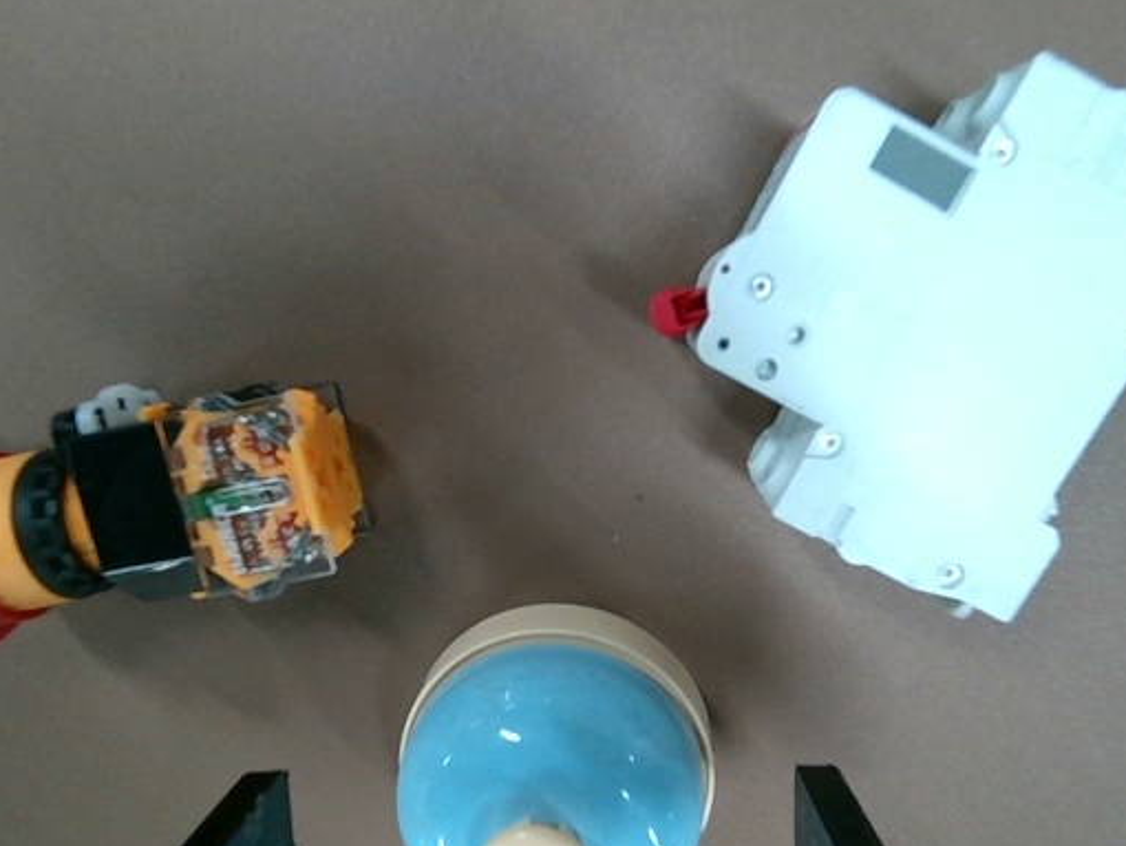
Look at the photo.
Operator: Does a 4.4 cm opening suffice to grasp the white breaker across its width?
Robot: No
